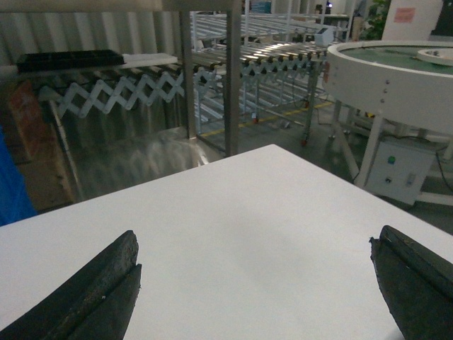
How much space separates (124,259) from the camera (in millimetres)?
89

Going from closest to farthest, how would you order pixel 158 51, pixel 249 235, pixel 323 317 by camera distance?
pixel 323 317, pixel 249 235, pixel 158 51

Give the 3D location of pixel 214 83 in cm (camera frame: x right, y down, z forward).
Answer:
(-11.2, -55.8, 169.6)

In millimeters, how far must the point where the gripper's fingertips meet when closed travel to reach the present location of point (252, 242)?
360

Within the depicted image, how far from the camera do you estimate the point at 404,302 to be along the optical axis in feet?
0.29

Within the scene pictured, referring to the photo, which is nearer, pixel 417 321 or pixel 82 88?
pixel 417 321

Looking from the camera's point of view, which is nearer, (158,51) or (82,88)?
(82,88)

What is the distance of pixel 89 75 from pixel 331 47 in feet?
5.00

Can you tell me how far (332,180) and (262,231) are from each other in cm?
22.9

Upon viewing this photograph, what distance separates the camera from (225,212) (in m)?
0.52

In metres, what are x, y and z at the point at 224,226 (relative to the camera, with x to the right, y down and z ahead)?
(-0.014, 0.084, 0.486)

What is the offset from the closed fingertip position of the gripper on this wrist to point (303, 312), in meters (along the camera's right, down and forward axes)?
(0.077, 0.142, 0.244)

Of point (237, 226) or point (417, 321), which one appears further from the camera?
point (237, 226)

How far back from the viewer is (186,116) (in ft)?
4.62

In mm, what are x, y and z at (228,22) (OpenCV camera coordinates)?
(-15, -510, 939)

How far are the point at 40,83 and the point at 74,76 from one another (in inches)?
6.46

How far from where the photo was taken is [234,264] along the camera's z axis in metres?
0.41

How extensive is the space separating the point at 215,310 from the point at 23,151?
818 millimetres

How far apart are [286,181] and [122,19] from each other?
178.8 cm

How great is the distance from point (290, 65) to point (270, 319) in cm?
203.3

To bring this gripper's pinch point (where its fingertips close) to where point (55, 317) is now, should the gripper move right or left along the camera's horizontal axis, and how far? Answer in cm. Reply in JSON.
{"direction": "left", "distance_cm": 4.9}

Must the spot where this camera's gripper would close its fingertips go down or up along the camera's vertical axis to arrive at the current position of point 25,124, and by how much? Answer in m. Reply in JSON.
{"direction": "up", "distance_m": 0.186}

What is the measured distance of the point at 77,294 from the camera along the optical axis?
70mm

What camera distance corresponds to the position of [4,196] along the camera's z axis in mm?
618

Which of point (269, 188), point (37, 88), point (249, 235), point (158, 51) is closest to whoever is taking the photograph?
point (249, 235)

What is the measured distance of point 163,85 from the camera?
1.53 meters

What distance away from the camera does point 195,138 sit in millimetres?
1481
